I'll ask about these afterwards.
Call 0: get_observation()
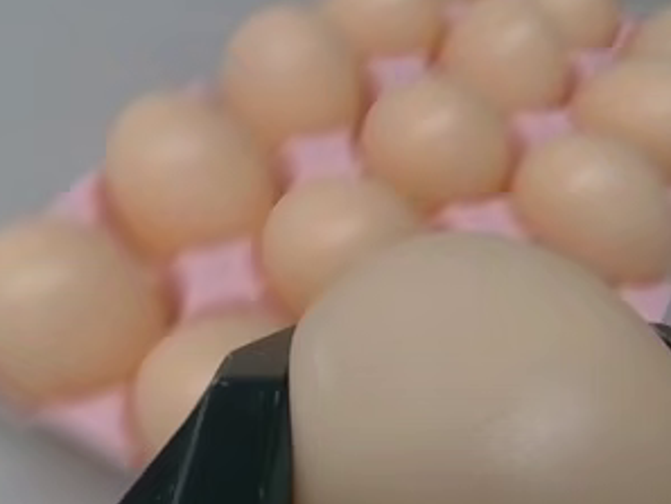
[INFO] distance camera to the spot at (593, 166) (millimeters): 206
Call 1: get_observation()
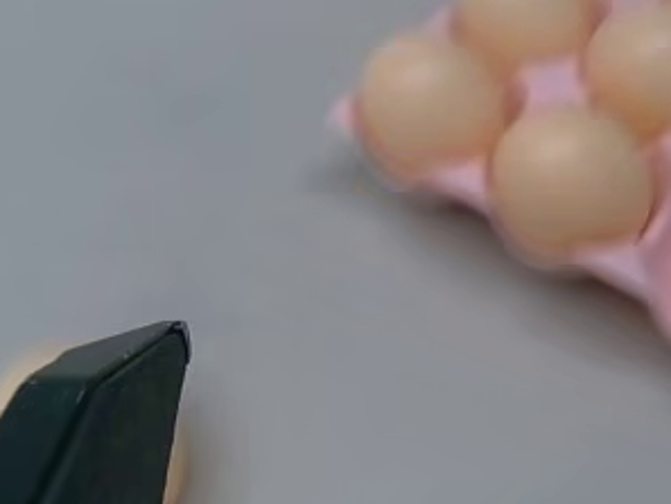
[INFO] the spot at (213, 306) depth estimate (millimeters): 235
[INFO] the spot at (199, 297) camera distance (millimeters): 237
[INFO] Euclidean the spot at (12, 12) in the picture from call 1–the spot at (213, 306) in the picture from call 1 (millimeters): 155
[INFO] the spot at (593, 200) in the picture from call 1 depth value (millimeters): 204
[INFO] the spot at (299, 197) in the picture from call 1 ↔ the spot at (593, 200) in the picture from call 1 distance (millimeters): 89
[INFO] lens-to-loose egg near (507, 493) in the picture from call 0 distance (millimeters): 66
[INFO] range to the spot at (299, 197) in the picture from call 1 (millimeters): 259
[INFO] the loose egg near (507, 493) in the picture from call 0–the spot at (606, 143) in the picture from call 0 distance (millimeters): 165
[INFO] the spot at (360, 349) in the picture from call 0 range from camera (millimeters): 75
